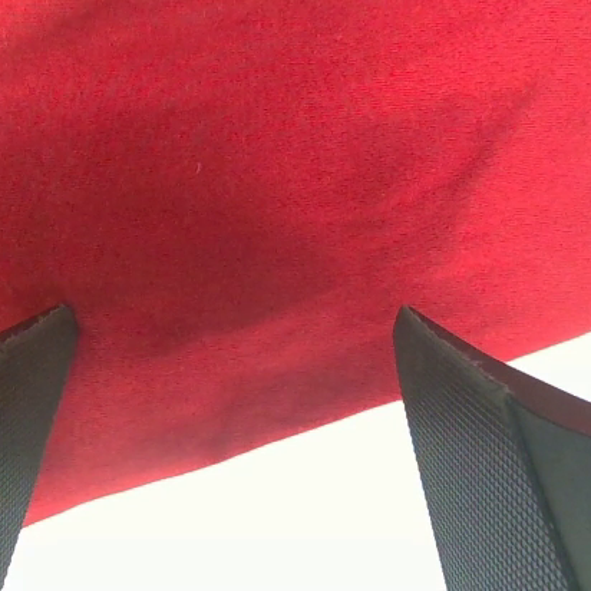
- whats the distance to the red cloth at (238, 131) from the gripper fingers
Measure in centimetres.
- 4.8 centimetres.
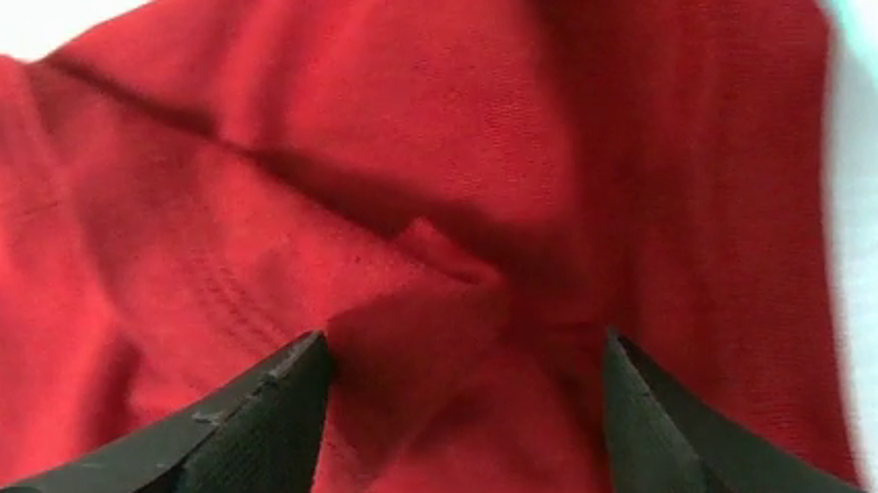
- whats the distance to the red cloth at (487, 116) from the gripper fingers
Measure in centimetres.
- 4.3 centimetres.
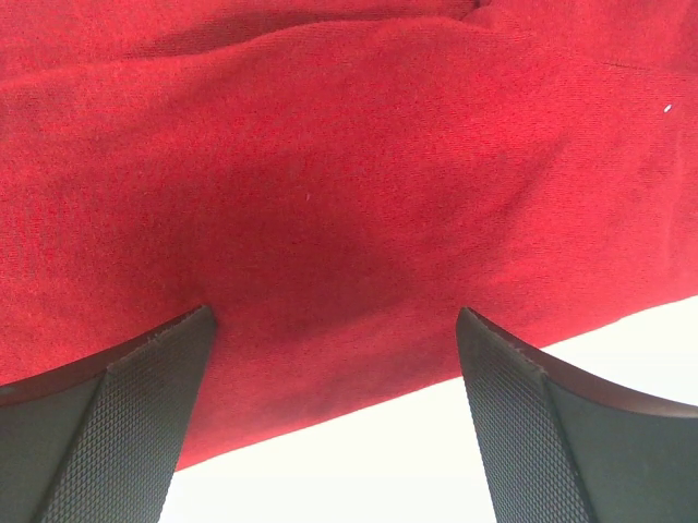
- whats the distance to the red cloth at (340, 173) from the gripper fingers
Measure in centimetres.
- 4.8 centimetres.
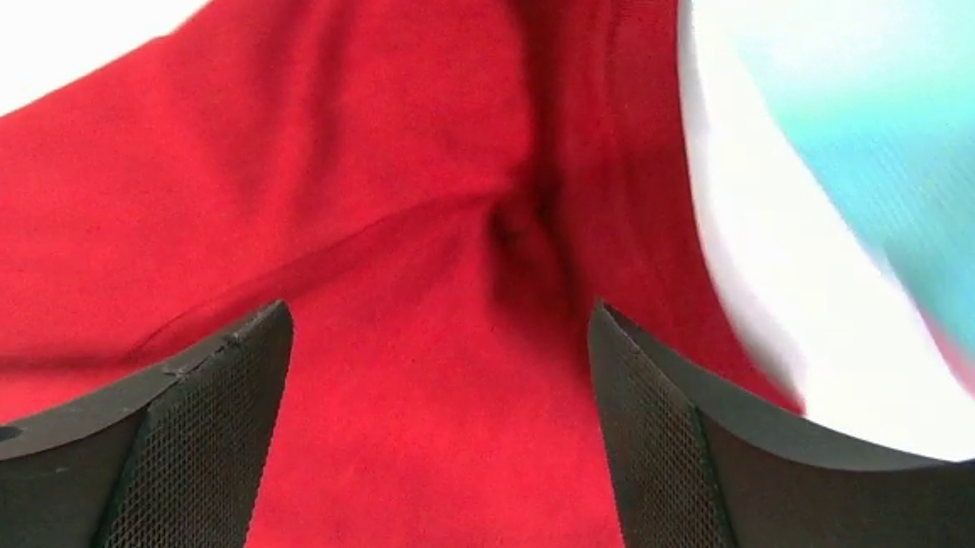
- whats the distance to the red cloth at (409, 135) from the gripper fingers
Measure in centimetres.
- 8.4 centimetres.
